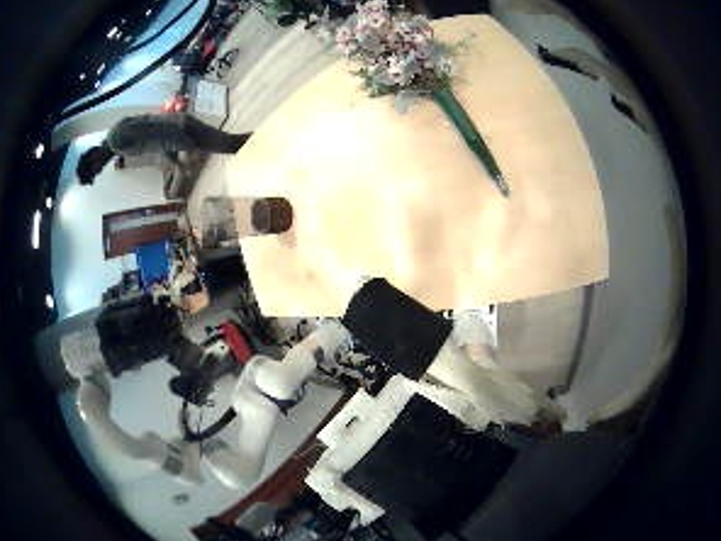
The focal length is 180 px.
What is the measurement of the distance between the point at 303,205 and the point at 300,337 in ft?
4.953

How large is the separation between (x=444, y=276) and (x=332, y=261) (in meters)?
0.303

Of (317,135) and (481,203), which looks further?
(317,135)

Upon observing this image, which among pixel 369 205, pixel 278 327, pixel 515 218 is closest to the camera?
pixel 515 218

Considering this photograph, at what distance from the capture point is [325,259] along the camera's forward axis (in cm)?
53.7

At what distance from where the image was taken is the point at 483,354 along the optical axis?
0.990 ft

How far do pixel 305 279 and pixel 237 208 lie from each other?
30.6 centimetres

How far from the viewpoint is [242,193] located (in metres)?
0.652

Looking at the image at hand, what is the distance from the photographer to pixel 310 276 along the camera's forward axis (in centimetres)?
58.2

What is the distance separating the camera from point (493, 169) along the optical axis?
0.280 meters

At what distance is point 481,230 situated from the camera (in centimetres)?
33.7

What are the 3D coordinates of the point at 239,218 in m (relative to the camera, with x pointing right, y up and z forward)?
(-0.298, 0.129, 0.389)

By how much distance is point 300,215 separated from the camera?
0.536m

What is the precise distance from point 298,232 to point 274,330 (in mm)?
1994

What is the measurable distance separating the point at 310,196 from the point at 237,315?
260.4 cm

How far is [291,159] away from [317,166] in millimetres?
119

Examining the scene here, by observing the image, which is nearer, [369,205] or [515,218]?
[515,218]

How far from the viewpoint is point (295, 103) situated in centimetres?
43.3

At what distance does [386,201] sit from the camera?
0.412m

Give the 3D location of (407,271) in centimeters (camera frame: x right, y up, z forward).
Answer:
(11.4, -0.3, 43.4)

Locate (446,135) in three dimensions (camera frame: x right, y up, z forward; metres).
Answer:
(0.187, 0.283, 0.310)

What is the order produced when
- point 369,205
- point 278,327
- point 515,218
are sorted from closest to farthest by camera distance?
1. point 515,218
2. point 369,205
3. point 278,327

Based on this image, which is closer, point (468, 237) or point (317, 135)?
point (468, 237)
